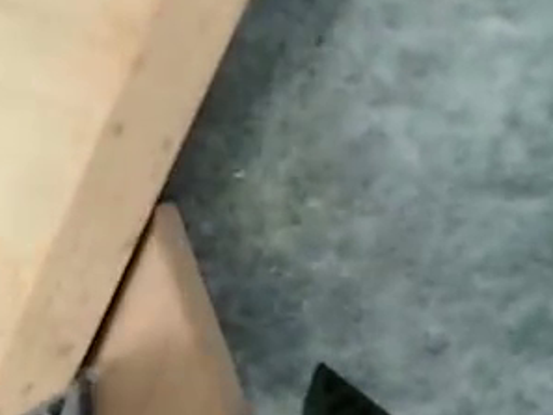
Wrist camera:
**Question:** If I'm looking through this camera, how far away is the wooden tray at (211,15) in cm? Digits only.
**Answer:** 10.2

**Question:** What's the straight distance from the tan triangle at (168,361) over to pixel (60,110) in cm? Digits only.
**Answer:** 3.6

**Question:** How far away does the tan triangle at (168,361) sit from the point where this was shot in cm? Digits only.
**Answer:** 11.1

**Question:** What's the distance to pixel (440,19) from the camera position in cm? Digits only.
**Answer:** 11.3

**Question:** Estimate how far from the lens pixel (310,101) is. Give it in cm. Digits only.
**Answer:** 11.4

